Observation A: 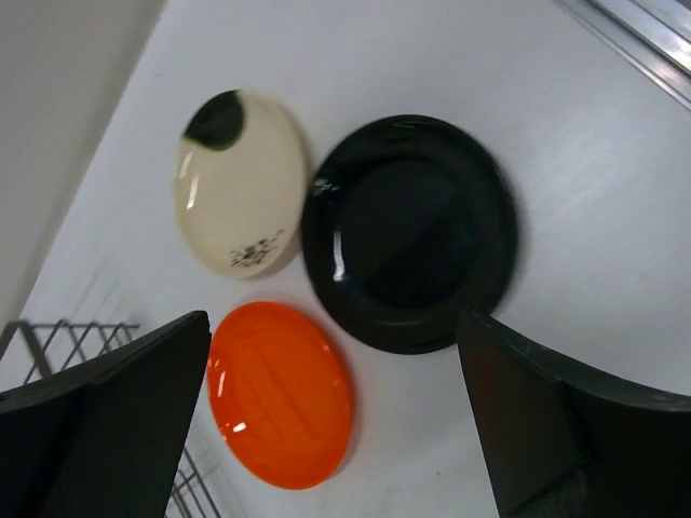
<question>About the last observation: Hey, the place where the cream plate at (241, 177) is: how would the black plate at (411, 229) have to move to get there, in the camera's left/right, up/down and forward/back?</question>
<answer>131 millimeters left, 50 millimeters up, 79 millimeters forward</answer>
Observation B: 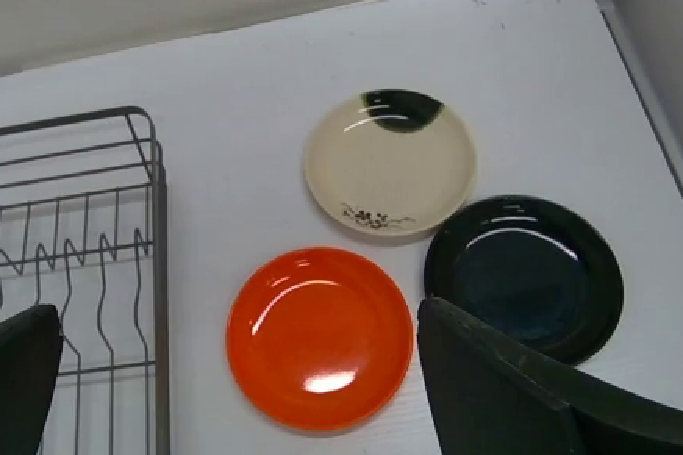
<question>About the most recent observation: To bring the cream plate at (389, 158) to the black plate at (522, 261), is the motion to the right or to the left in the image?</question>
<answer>right</answer>
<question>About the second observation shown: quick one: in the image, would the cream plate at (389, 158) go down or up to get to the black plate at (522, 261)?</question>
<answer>down</answer>
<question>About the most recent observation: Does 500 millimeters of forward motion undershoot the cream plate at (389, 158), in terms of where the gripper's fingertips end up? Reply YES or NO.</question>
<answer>NO</answer>
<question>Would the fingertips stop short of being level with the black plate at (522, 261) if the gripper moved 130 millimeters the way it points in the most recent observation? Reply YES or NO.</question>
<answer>YES</answer>
